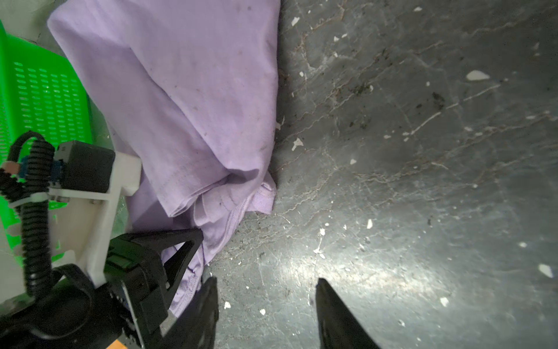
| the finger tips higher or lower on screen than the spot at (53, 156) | Lower |
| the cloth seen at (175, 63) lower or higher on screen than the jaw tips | Higher |
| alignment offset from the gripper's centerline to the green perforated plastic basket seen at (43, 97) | Left 32.6 cm, up 5.4 cm |
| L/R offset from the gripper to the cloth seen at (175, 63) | Left 7.8 cm |
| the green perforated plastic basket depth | 28.8 cm |
